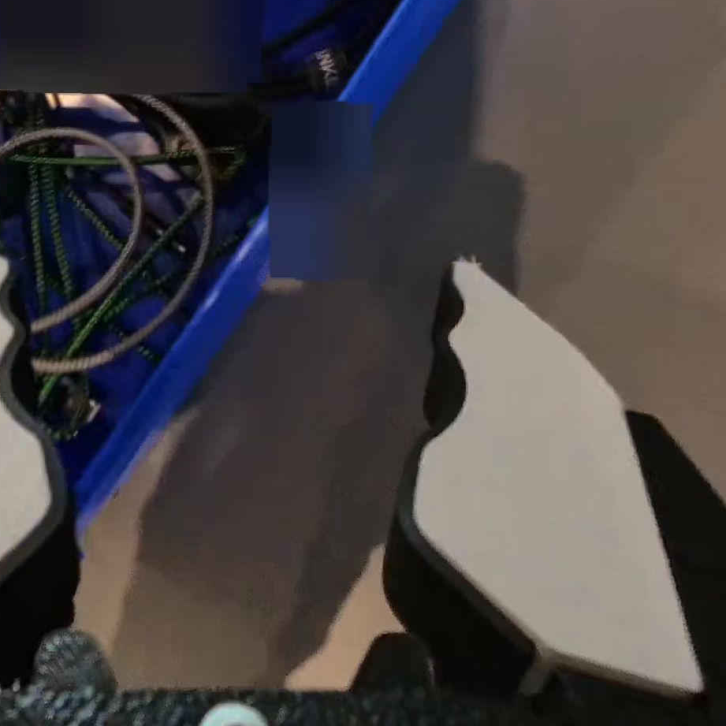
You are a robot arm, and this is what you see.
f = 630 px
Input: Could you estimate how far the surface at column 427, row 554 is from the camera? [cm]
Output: 7.4
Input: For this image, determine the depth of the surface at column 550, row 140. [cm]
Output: 23.0
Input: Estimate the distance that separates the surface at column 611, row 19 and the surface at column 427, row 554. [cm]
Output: 22.0
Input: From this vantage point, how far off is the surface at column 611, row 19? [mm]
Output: 228
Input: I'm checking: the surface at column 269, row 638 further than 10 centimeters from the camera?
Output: yes
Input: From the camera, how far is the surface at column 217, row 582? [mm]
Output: 238
